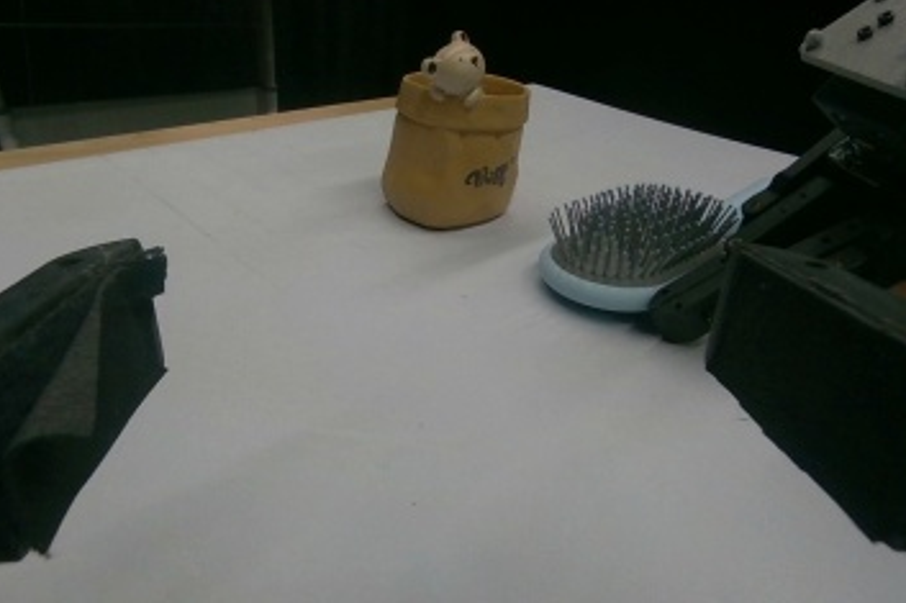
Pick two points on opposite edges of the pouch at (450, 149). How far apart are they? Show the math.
Actual size: about 7.6 cm
Edge pixels: (391, 140), (517, 161)
Size in pixels = sqrt((517 - 391)^2 + (161 - 140)^2) = 128 px
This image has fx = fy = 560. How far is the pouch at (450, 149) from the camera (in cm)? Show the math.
Depth = focal length * actual size / size in pixels = 560 * 7.6 / 128 = 33.2 cm
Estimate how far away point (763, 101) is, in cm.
64.9
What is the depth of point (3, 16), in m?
1.342
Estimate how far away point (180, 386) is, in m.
0.207
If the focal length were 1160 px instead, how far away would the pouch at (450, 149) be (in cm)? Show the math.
Depth = focal length * actual size / size in pixels = 1160 * 7.6 / 128 = 68.9 cm
